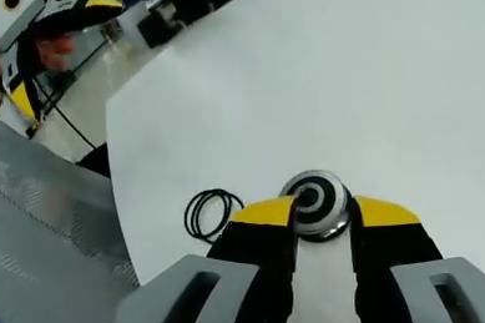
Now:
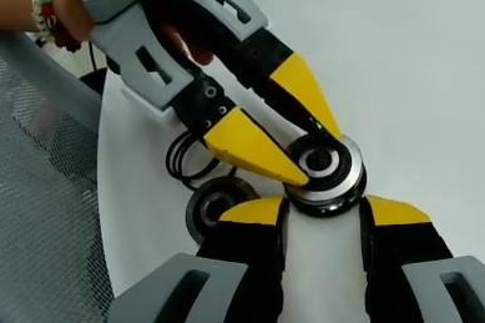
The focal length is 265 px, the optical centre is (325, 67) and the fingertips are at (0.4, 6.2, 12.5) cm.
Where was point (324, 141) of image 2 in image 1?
[311, 179]
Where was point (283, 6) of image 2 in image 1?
[253, 54]
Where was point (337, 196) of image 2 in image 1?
[327, 225]
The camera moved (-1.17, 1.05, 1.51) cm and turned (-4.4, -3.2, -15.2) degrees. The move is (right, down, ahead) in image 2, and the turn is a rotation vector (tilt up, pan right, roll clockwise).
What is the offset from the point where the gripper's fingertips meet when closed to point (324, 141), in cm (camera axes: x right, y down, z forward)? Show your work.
Match in image 1: (311, 179)
Lens distortion: too large to triangulate
Depth ≈ 13.1 cm
Right of the camera = (x - centre x) * depth / focal length = (324 - 325) * 13.1 / 265 = 0.0 cm
Down from the camera = (y - centre y) * depth / focal length = (141 - 67) * 13.1 / 265 = 3.7 cm
Offset = (right, down, depth) - fingertips = (0.0, 3.7, 13.1) - (0.4, 6.2, 12.5) = (-0.4, -2.5, 0.6) cm
Between the fingers? no
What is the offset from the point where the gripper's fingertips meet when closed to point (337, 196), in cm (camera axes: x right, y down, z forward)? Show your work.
Match in image 1: (327, 225)
Lens distortion: too large to triangulate
Depth ≈ 11.1 cm
Right of the camera ≈ 0.6 cm
Down from the camera ≈ 5.9 cm
Offset = (right, down, depth) - fingertips = (0.6, 5.9, 11.1) - (0.4, 6.2, 12.5) = (0.2, -0.3, -1.4) cm
Between the fingers? yes
